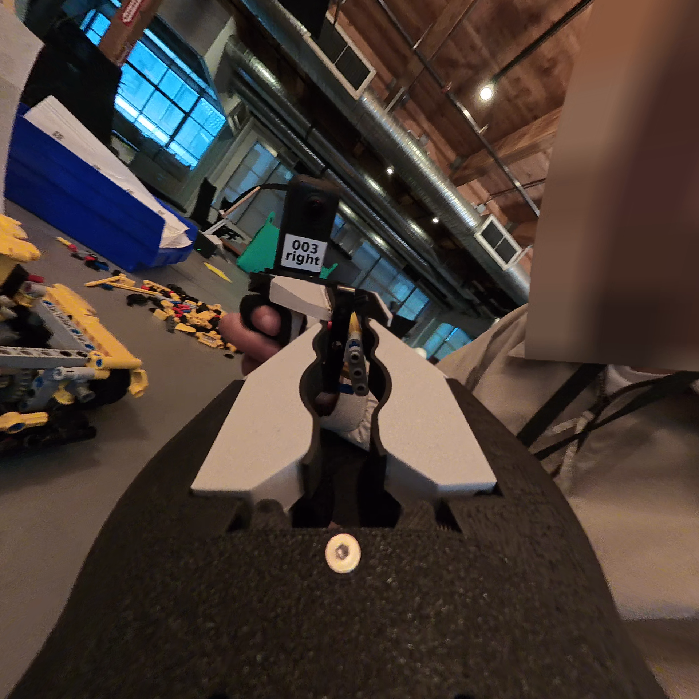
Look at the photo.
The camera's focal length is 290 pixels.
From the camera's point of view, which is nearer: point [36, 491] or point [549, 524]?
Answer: Point [549, 524]
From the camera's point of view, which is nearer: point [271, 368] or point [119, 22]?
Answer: Point [271, 368]
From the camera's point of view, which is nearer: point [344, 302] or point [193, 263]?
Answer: Point [344, 302]
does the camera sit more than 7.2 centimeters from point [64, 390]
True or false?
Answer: True
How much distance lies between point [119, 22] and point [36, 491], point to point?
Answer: 494.5 centimeters
